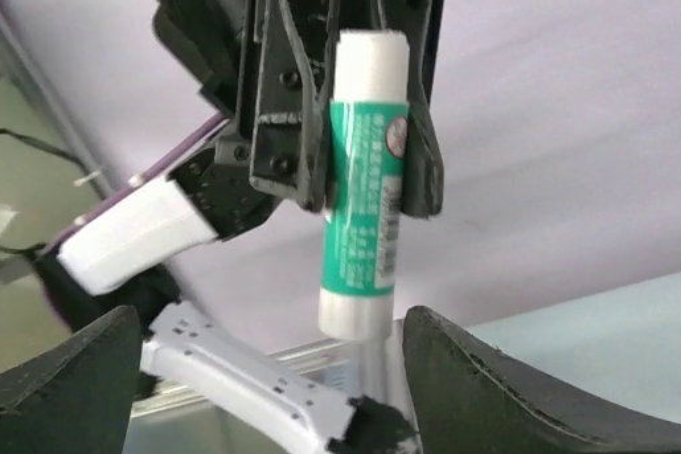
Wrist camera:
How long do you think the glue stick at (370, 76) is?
About 7.4 cm
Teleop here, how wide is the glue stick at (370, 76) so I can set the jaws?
About 1.5 cm
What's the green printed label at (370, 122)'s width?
About 1.6 cm
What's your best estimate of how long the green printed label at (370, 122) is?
About 4.5 cm
